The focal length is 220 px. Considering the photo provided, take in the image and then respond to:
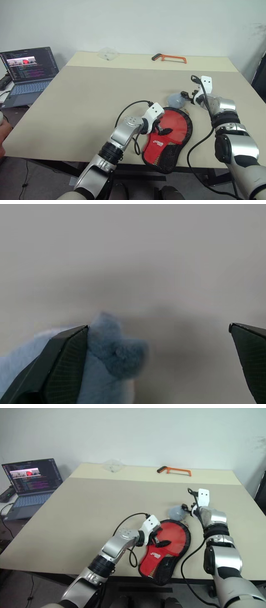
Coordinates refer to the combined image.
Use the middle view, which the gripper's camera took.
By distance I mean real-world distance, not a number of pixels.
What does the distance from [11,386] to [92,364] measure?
0.04 meters

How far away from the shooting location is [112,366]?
0.302 feet

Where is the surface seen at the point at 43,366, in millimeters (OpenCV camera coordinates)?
(-27, 19, 65)

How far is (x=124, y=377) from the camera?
3.60 inches

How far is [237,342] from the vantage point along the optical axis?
97mm

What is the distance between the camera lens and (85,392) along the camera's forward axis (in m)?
0.09

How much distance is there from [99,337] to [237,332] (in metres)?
0.06

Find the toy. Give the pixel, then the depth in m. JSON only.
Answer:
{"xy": [109, 368], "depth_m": 0.092}

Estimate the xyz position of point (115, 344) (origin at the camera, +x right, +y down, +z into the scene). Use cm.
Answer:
(-0.8, 1.8, 9.5)

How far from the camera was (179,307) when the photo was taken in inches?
5.46

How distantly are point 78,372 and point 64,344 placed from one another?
15 mm

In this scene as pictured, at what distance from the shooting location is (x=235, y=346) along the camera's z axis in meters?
0.10

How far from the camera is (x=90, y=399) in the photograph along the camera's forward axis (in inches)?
3.34

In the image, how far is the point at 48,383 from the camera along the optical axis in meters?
0.06
